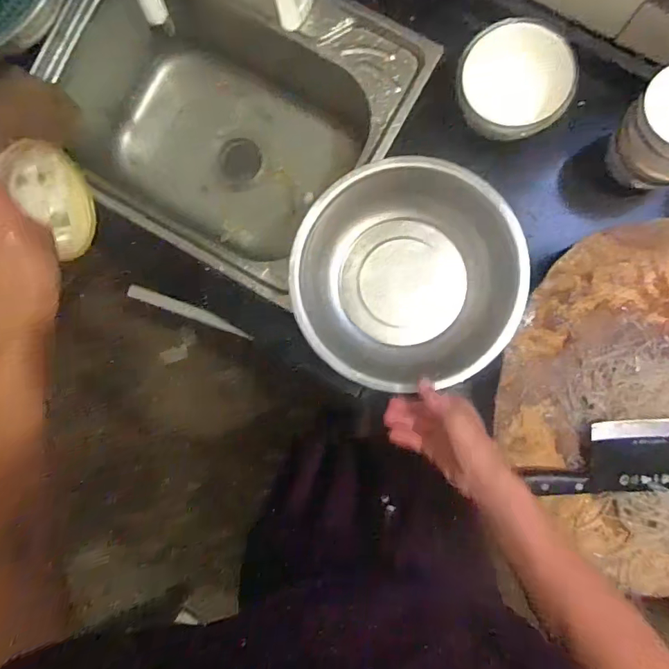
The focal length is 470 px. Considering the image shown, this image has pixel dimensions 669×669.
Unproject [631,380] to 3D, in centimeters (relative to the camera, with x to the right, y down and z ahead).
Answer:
(34.0, 5.3, 53.4)

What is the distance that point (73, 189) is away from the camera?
507 mm

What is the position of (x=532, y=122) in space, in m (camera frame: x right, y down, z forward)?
(0.249, -0.265, 0.584)

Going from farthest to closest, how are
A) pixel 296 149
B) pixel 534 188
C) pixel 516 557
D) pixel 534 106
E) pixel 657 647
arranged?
pixel 296 149 → pixel 534 188 → pixel 534 106 → pixel 516 557 → pixel 657 647

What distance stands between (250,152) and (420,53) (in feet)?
1.12

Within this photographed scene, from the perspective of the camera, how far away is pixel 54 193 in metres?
0.51

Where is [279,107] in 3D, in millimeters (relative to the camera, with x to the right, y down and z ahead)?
(-98, -404, 830)

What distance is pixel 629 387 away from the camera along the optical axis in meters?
0.53

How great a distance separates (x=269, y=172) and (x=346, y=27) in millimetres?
271

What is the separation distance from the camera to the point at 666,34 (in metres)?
0.54

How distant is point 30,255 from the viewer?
38.8cm

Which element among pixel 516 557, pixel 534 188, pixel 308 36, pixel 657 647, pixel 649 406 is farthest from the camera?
pixel 534 188

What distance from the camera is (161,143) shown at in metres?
0.87

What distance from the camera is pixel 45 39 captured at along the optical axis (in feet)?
2.21

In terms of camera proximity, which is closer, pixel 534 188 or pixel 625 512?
pixel 625 512

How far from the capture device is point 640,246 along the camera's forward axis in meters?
0.55

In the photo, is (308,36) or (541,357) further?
(308,36)

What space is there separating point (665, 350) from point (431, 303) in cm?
28.2

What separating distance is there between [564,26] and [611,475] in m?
0.55

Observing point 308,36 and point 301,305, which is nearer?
point 301,305

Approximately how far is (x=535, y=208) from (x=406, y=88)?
27.6 cm

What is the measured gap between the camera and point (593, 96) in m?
0.64
